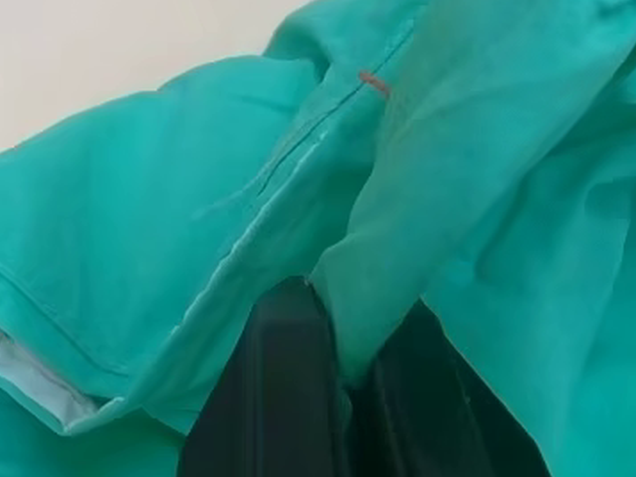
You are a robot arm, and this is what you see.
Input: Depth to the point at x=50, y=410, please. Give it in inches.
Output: 4.1 in
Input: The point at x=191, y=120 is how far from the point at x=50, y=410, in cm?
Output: 6.5 cm
